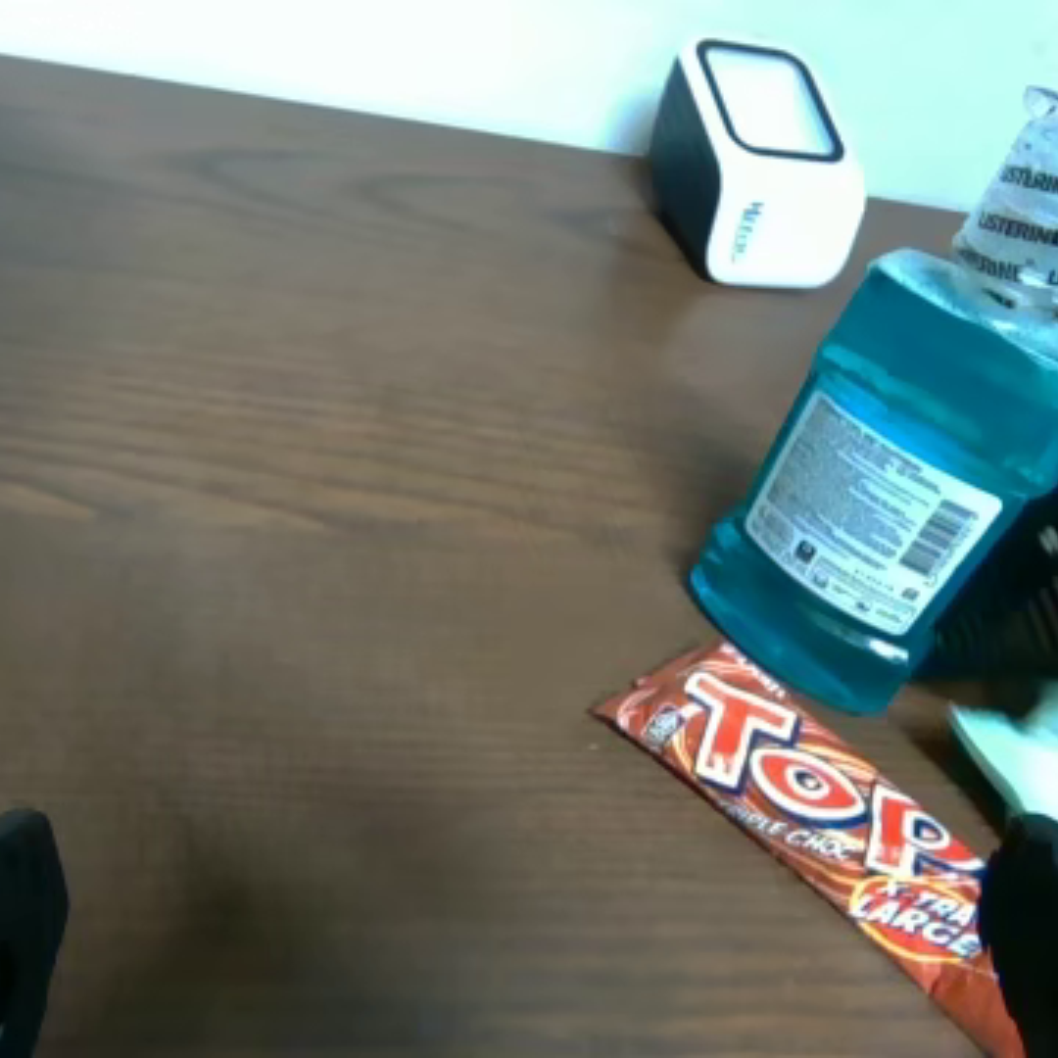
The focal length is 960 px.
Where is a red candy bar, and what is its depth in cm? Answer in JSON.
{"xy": [703, 715], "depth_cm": 27.2}
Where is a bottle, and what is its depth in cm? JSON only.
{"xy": [953, 398], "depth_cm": 23.8}
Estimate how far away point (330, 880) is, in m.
0.23
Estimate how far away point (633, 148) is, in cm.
60.4
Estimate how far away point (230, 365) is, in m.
0.36
